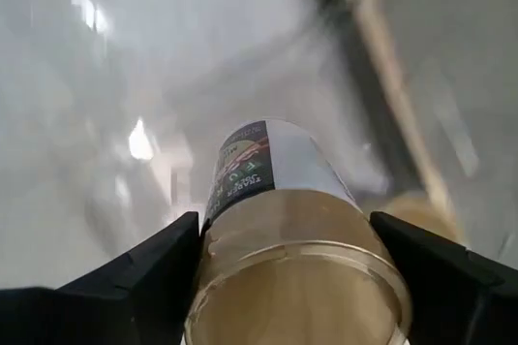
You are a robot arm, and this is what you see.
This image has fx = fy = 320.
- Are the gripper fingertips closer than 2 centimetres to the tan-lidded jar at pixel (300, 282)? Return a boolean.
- false
